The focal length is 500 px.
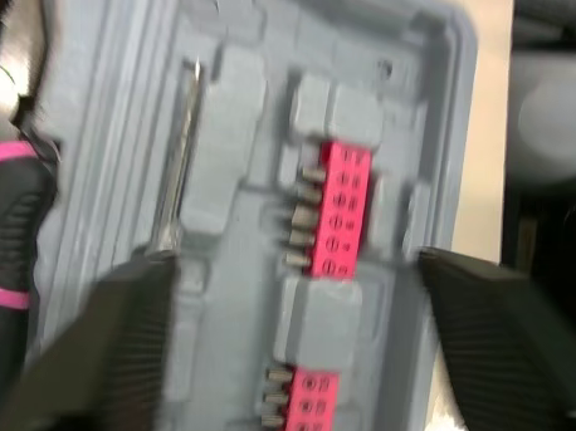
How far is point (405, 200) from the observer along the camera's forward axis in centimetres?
17.9

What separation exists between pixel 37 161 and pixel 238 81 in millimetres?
65

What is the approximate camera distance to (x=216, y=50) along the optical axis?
6.12 inches

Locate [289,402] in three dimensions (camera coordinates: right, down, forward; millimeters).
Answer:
(0, 62, 162)

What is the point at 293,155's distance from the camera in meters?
0.164

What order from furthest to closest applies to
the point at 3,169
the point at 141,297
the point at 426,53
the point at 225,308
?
1. the point at 426,53
2. the point at 225,308
3. the point at 3,169
4. the point at 141,297

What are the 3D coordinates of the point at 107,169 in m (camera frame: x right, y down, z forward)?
(-0.053, -0.013, 0.142)

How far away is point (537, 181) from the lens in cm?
34.0

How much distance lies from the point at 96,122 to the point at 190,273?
5.3 cm

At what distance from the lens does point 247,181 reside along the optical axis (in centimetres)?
15.8

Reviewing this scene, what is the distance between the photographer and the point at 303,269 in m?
0.169

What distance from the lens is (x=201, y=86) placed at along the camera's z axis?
15.2cm

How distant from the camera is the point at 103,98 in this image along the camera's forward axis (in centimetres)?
14.3

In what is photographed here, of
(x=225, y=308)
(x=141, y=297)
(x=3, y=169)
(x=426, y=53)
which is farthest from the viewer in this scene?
(x=426, y=53)

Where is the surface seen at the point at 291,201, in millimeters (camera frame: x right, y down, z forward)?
(0, -4, 166)

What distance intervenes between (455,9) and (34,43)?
0.466 ft

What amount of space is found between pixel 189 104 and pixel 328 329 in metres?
0.085

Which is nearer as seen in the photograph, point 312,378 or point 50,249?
point 50,249

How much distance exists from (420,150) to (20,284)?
0.139m

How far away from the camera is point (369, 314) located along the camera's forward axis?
177 millimetres

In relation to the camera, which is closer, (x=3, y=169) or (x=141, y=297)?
(x=141, y=297)

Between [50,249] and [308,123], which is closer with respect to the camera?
[50,249]

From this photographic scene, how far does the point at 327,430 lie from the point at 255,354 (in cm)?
3.4
